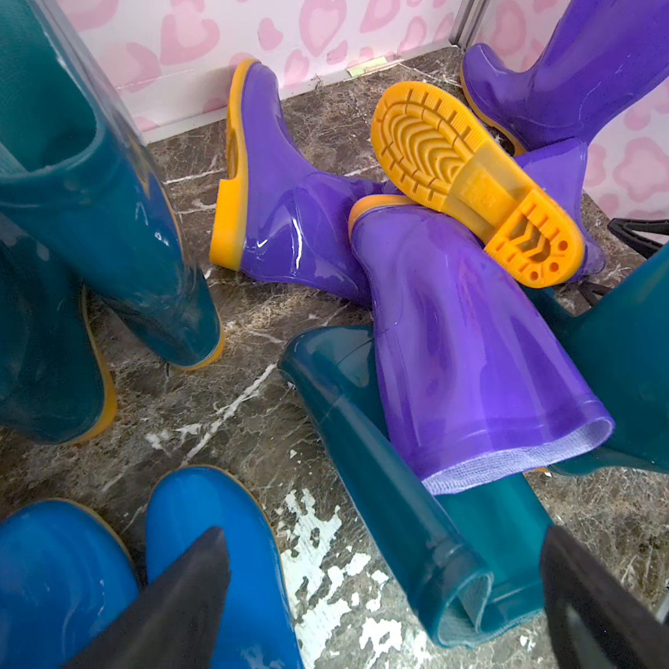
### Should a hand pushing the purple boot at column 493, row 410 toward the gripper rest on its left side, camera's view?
No.

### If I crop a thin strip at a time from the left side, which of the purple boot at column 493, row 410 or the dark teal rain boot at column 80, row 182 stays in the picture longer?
The purple boot.

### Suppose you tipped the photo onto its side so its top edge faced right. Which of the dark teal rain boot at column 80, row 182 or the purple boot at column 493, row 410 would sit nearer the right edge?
The dark teal rain boot.

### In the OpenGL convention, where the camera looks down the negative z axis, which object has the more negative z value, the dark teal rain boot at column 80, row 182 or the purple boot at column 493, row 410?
The purple boot.

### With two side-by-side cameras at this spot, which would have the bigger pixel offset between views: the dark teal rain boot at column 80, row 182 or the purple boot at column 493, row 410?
The dark teal rain boot.

